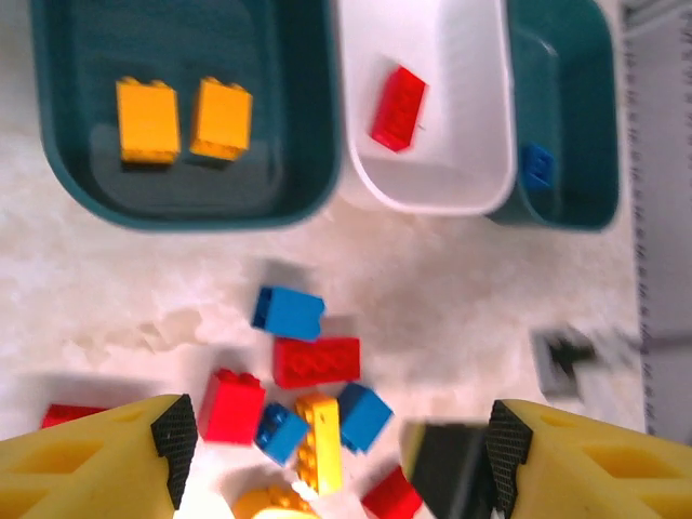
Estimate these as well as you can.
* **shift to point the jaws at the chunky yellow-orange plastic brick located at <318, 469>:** 16 mm left, 188 mm down.
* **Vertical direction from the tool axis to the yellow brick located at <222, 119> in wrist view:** Up.
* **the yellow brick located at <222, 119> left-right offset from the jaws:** 77 mm left.
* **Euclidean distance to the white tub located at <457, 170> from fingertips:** 349 mm.
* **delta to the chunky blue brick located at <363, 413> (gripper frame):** 17 mm right, 168 mm down, 166 mm forward.
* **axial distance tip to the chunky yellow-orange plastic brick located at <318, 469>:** 133 mm.
